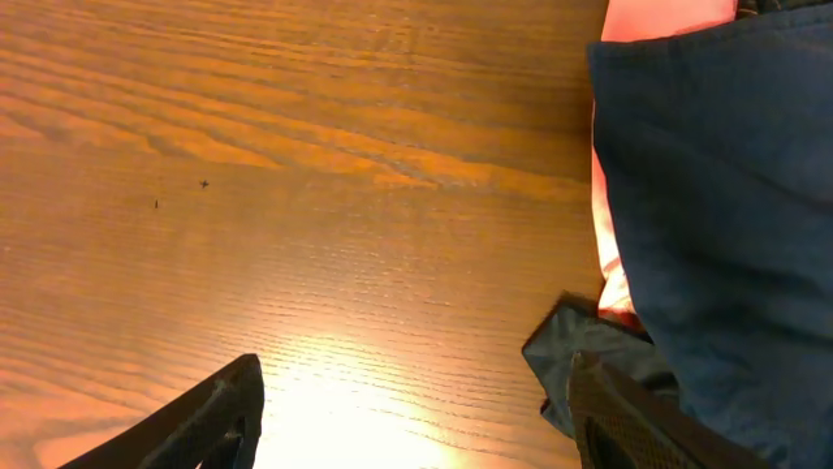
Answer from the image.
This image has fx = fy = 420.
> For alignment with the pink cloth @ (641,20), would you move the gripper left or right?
right
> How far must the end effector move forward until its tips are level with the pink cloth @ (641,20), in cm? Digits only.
23.5
